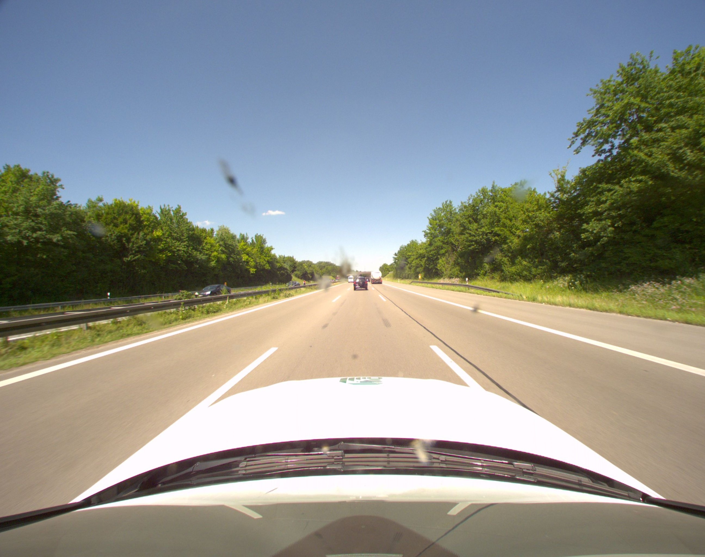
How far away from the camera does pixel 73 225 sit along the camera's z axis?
1033 inches

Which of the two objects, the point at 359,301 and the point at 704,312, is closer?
the point at 704,312

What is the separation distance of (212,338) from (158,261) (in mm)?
39570

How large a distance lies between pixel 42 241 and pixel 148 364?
29.3m

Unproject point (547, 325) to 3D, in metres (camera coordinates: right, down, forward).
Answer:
(5.67, 1.43, 7.90)

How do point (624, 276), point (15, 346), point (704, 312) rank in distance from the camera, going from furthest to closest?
point (624, 276)
point (704, 312)
point (15, 346)

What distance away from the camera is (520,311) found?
10.9m

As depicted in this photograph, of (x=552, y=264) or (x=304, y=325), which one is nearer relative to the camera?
(x=304, y=325)

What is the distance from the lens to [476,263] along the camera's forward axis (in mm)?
33527

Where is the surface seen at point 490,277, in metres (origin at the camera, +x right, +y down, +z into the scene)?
(14.81, 0.11, 29.42)

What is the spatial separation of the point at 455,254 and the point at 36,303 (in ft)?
171

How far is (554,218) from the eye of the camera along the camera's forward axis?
18754mm

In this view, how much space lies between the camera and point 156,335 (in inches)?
307

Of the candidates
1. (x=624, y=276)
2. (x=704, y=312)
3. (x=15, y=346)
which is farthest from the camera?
(x=624, y=276)

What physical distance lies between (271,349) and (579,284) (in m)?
17.8

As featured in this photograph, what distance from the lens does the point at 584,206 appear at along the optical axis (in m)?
18.0

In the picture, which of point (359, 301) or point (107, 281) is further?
point (107, 281)

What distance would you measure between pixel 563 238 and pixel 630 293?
6475 millimetres

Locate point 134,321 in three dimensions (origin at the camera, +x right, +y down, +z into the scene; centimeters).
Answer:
(-771, 153, 912)

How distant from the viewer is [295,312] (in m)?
12.5

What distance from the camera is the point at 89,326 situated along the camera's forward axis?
784 centimetres

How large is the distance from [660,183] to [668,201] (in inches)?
104

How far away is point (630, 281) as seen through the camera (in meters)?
13.3
